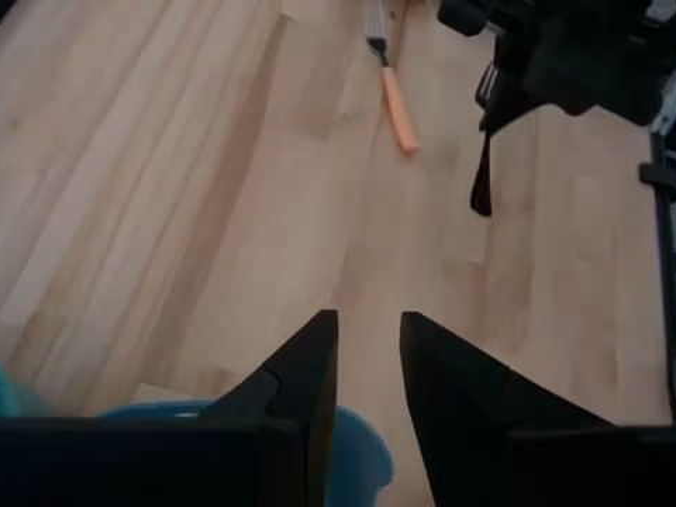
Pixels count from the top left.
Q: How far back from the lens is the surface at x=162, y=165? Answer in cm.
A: approximately 42.2 cm
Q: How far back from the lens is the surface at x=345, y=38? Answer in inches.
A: approximately 20.8 in
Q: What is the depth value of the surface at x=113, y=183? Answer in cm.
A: approximately 40.5 cm
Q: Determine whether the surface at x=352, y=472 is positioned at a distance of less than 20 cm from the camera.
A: no
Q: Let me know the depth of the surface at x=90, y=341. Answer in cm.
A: approximately 35.3 cm
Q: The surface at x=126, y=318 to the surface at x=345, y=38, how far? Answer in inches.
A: approximately 15.2 in
